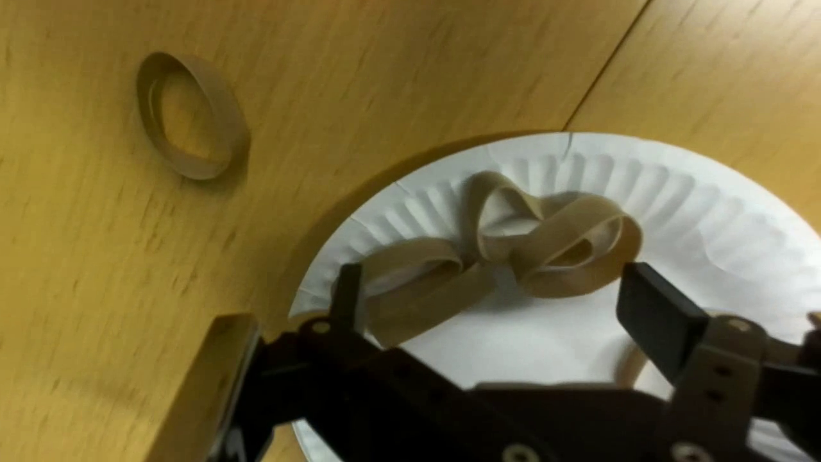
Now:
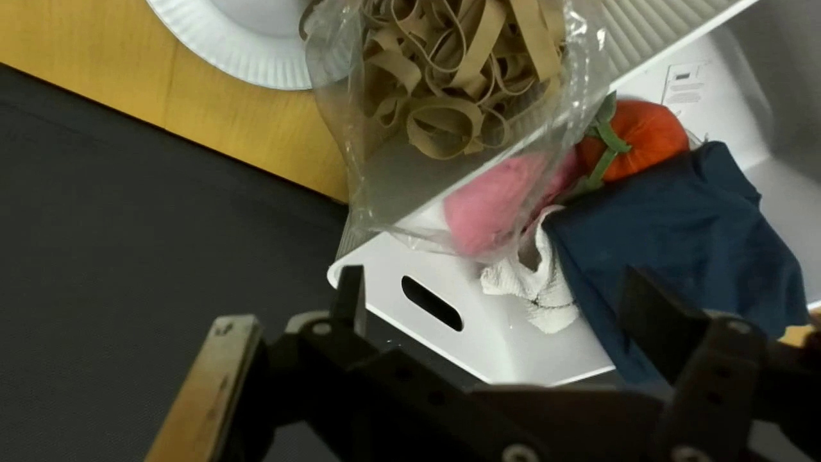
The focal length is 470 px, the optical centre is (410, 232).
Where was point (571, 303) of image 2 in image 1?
out of view
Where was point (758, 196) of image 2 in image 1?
out of view
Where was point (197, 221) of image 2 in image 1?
out of view
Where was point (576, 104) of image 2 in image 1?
out of view
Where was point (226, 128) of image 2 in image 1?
out of view
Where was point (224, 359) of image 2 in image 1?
on the gripper
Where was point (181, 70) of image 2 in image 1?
out of view
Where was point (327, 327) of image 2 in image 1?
on the gripper
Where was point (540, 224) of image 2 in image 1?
out of view
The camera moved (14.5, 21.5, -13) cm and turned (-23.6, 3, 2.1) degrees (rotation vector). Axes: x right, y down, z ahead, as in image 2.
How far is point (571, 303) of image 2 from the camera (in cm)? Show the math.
Match in image 1: out of view, so can't triangulate
Depth ~ 51.4 cm
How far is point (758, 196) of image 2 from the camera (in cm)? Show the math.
Match in image 1: out of view, so can't triangulate
Depth ~ 43.5 cm
